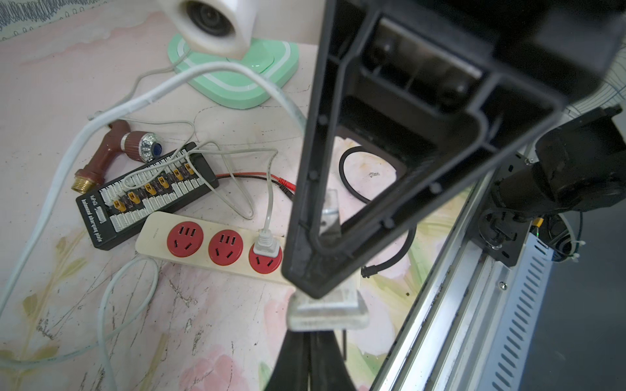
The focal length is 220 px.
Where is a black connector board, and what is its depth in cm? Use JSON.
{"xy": [114, 209], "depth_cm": 26.0}
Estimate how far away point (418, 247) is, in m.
0.308
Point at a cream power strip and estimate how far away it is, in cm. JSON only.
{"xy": [179, 239], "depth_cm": 24.1}
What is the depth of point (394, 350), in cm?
25.7
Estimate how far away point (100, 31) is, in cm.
38.4
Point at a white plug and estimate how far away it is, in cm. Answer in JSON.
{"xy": [266, 243], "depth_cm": 23.6}
